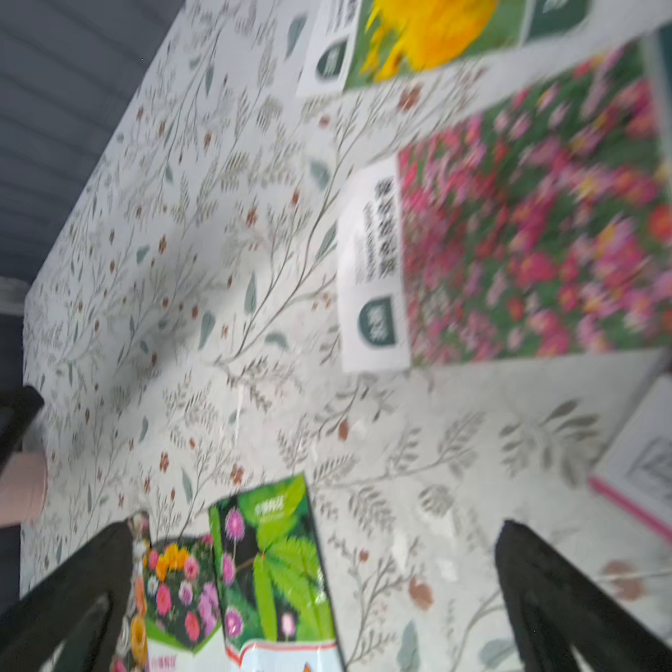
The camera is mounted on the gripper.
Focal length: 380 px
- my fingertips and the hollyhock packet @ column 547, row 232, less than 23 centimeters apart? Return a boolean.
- true
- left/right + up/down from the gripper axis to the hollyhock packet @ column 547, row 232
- 9.7 centimeters to the right and 5.1 centimeters up
